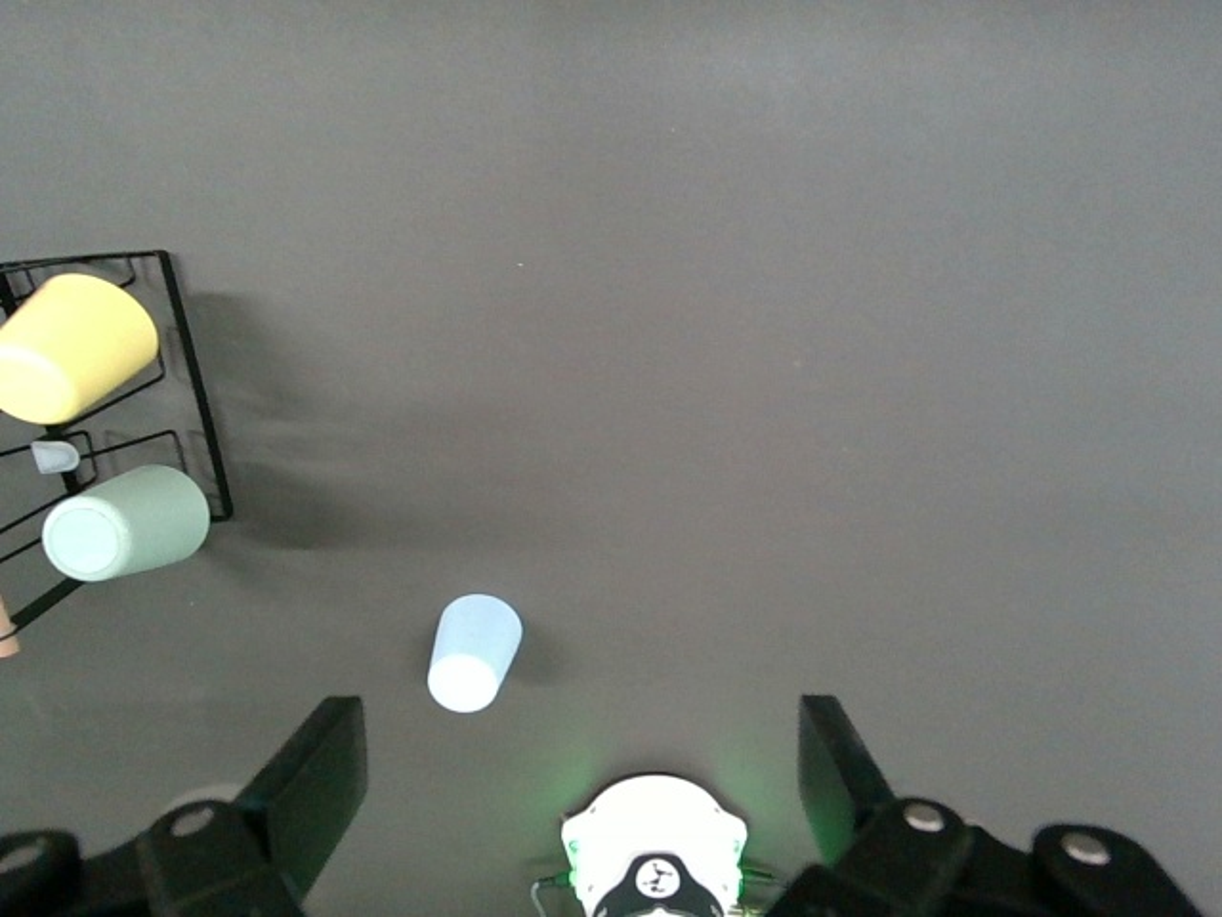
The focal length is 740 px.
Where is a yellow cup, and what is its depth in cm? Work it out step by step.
Pixel: (83, 335)
Endpoints: (28, 299), (100, 397)
Span in the image = √((100 − 28)² + (397 − 299)²) = 122 px
Real span ≈ 7.7 cm
Distance = focal length × real span ÷ span in the image = 740 × 7.7 ÷ 122 = 46.7 cm
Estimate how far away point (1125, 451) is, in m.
0.619
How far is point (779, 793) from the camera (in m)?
0.750
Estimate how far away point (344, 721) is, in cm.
14.0
